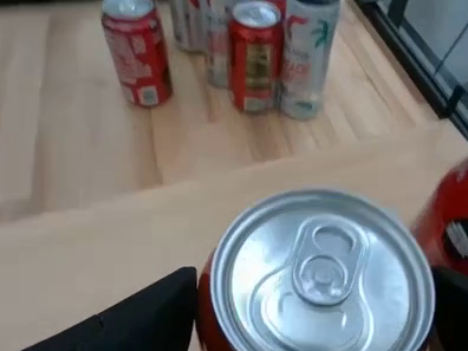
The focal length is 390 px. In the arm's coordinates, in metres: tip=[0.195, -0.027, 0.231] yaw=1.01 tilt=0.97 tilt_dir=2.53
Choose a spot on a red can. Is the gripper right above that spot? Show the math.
Red can: pixel (318, 296)
Spot straight below the gripper: (317, 281)
Error right in the image ≈ -0.003 m
Error up in the image ≈ -0.011 m
Image right, in the arm's axes = (cos(yaw), sin(yaw)) = (cos(1.01), sin(1.01)) = (0.532, 0.847)
Image up, in the arm's axes = (-sin(yaw), cos(yaw)) = (-0.847, 0.532)
Move = error right × image right + error up × image up = -0.003 × (0.532, 0.847) + (-0.011) × (-0.847, 0.532) = (0.008, -0.008) m
Goal = tip + move = (0.195, -0.027) + (0.008, -0.008) = (0.203, -0.035) m
Distance to move = √(0.008² + (-0.008)²) = 0.011 m
Lined up (within 0.02 m)? 0.011 < 0.02, so yes
